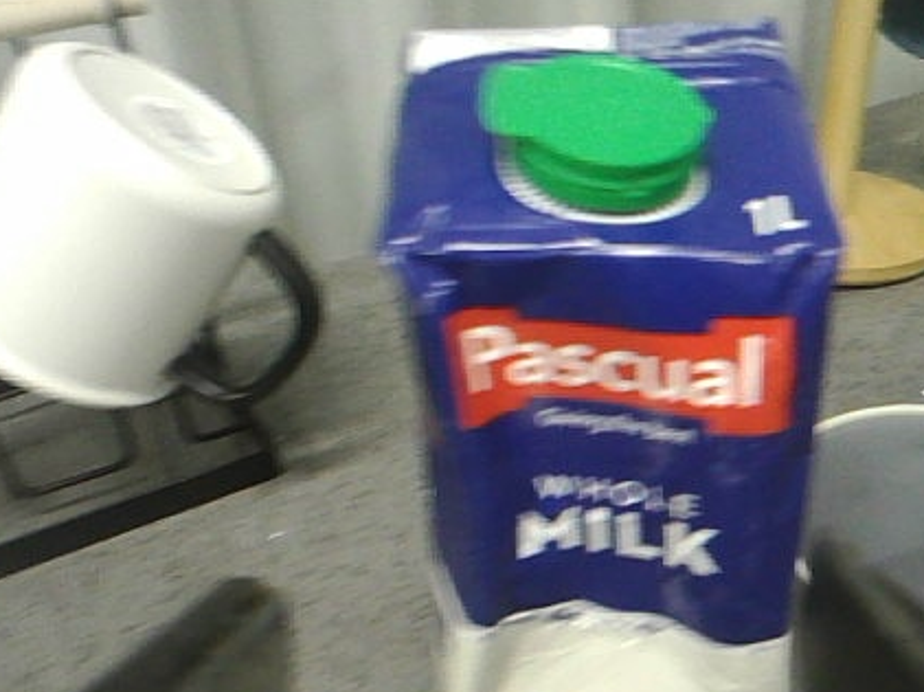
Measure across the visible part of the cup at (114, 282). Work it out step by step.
True size ≈ 11.1 cm
Endpoints: (47, 394), (222, 107)
Size in pixels = √((222 − 47)² + (394 − 107)²) = 336 px
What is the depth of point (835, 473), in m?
0.278
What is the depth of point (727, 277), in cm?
15.7
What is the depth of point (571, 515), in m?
0.189
